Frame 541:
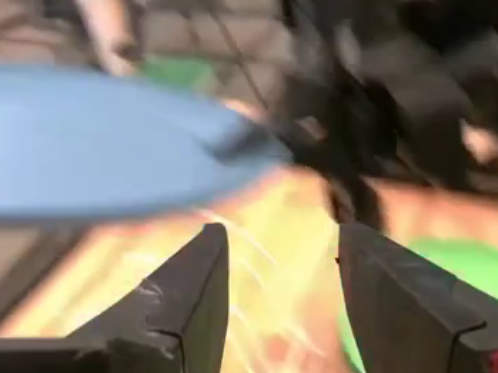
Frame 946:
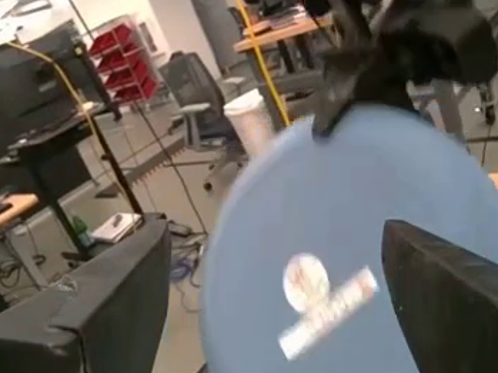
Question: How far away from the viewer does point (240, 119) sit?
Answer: Maybe 3183 mm.

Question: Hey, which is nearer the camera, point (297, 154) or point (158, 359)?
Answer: Point (297, 154) is nearer the lens.

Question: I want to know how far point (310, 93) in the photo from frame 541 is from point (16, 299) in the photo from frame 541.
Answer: The distance is about 568 mm.

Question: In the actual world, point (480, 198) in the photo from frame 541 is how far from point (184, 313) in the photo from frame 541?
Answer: Approximately 740 mm.

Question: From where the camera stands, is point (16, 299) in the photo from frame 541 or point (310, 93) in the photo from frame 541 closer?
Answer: Point (310, 93) in the photo from frame 541 is in front.

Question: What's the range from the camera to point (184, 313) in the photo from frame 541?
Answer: The depth is 71 mm.

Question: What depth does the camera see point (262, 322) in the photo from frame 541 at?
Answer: It's about 587 mm away.

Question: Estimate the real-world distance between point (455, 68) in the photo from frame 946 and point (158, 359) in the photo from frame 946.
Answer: I'd say 2015 mm.

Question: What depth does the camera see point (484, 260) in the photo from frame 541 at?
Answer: Looks like 573 mm.

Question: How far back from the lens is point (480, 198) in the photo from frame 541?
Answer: Roughly 715 mm from the viewpoint.

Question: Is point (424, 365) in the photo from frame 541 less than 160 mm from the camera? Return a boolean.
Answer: True

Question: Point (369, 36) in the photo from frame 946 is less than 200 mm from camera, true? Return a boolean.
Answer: False

